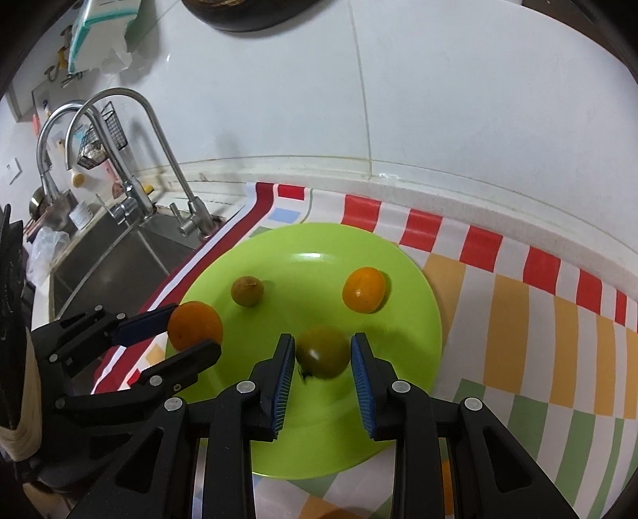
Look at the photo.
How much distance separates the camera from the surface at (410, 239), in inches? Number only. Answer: 9.2
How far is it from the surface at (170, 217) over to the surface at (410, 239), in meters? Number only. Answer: 0.430
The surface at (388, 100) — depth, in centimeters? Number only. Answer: 17.5
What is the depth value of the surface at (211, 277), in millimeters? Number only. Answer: 222
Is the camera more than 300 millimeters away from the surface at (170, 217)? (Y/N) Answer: Y
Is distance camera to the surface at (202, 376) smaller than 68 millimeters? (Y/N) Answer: N
